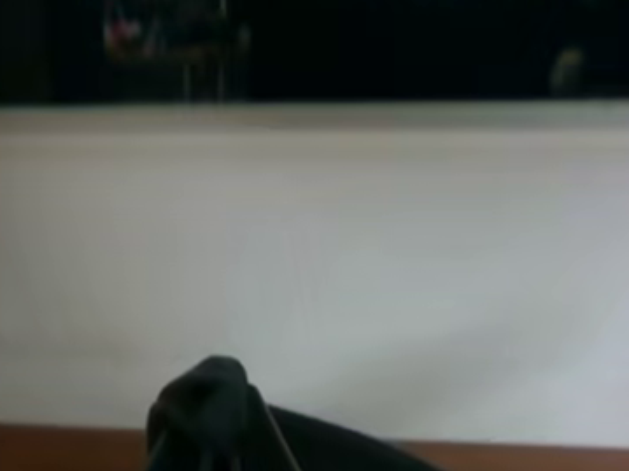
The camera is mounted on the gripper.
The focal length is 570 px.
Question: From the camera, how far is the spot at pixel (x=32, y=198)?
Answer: 51.4 centimetres

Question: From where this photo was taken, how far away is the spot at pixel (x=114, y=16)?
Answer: 51.1 centimetres

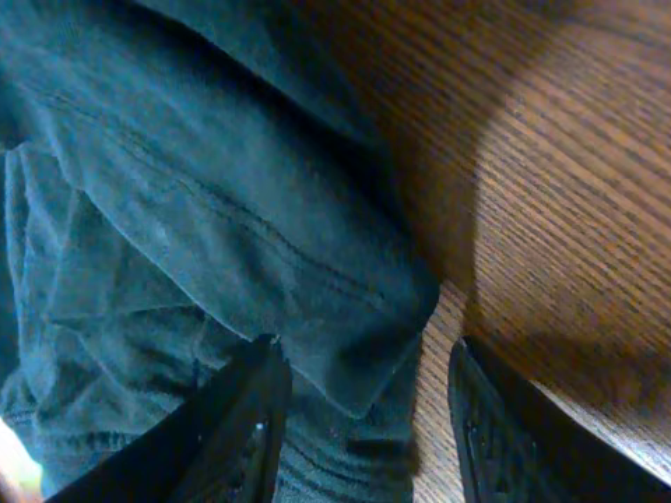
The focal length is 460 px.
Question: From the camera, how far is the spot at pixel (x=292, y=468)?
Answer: 11.6 centimetres

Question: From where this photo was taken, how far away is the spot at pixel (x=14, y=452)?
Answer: 23.6 centimetres

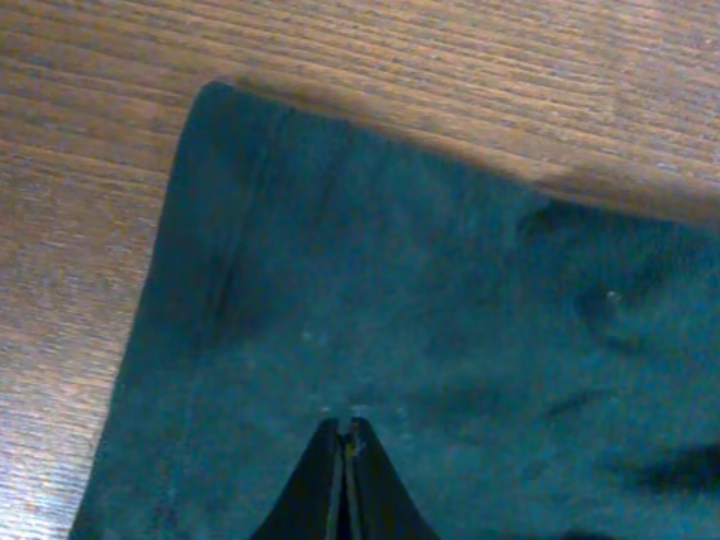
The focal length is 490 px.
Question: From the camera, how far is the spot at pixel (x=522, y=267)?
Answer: 14.2 centimetres

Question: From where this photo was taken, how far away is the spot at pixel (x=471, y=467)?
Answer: 14.0 centimetres

